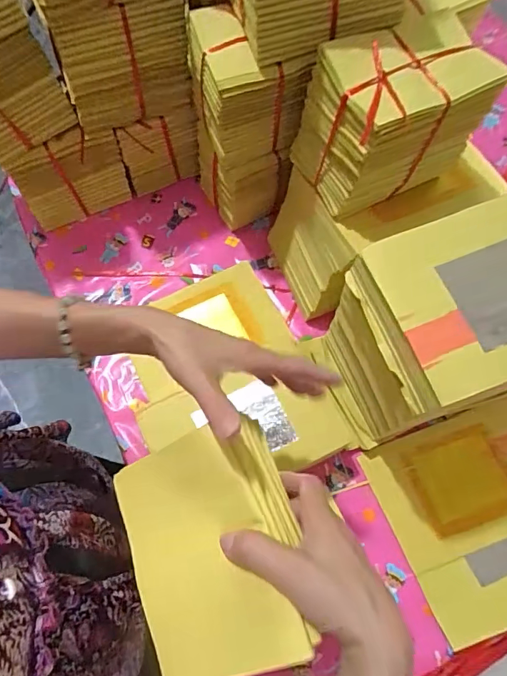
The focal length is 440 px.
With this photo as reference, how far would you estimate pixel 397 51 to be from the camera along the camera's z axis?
0.48m

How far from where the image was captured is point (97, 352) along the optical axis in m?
0.35

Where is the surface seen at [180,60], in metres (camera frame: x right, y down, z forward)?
(-0.101, -0.366, 0.609)

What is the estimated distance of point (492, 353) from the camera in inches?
15.78

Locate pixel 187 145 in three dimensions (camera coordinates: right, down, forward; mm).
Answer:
(-109, -304, 723)

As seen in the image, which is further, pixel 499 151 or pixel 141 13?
pixel 499 151

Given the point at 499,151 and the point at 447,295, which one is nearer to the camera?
the point at 447,295

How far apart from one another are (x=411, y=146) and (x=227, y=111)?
8.34 inches

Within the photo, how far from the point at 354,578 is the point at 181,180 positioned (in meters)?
0.68

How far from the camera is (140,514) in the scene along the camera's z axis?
34.5 cm

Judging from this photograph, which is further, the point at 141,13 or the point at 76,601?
the point at 141,13

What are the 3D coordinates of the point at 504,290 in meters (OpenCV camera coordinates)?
(0.222, -0.040, 0.421)

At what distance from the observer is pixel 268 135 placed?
604mm

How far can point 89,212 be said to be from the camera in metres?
0.73

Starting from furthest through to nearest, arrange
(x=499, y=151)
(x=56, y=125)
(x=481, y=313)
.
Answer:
(x=499, y=151), (x=56, y=125), (x=481, y=313)

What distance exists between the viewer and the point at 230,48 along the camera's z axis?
0.53 meters

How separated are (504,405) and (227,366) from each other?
0.49 m

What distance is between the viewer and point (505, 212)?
0.44m

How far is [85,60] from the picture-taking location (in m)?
0.56

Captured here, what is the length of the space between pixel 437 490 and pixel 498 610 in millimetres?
150

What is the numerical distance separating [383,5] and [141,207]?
0.43 meters

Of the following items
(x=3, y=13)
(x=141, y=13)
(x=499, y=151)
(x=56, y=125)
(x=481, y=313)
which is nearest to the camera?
(x=481, y=313)

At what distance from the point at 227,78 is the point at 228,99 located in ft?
0.07
